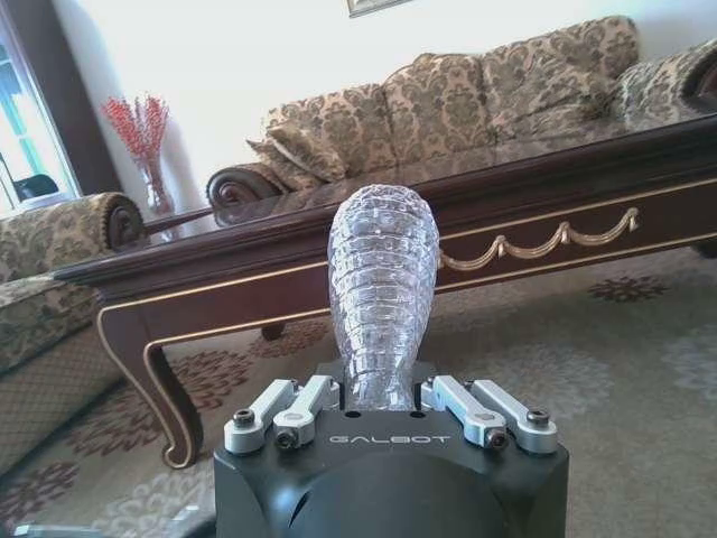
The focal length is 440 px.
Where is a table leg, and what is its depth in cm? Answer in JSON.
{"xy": [140, 359], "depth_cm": 93.1}
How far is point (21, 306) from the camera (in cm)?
115.2
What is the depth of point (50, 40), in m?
2.638
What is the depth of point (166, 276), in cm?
86.0
